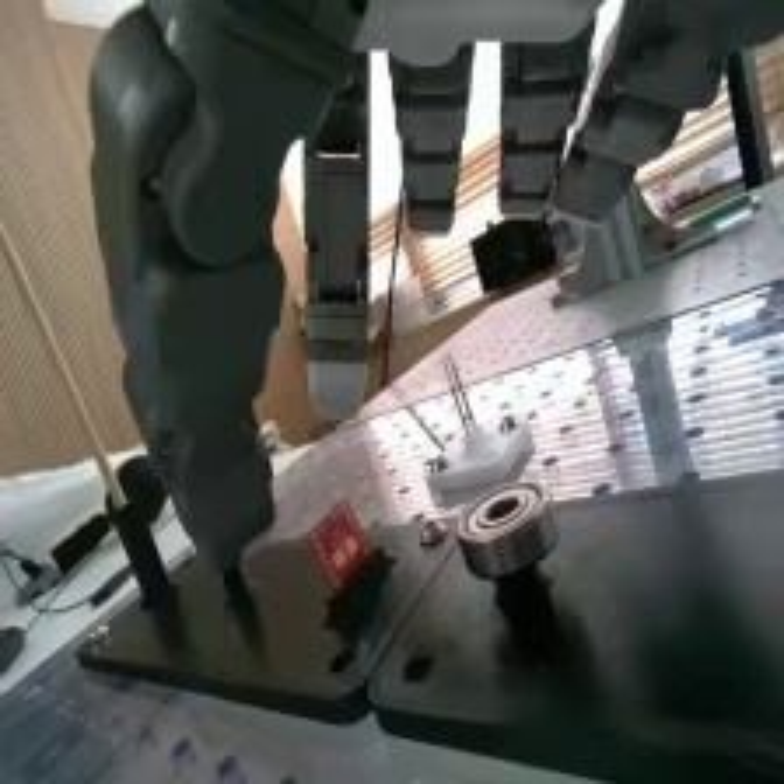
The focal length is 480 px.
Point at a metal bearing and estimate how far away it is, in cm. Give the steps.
Location: (509, 530)
Edge pixels: (464, 545), (553, 515)
Size in the image = sqrt((553 - 464)^2 + (545 - 515)^2) = 94 px
Physical size: about 2.1 cm
Depth = focal length * physical size / size in the image = 480 * 2.1 / 94 = 10.7 cm
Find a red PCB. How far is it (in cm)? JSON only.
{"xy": [341, 547], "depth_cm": 15.4}
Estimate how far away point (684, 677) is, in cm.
8.1
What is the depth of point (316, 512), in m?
0.27
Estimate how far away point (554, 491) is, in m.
0.17
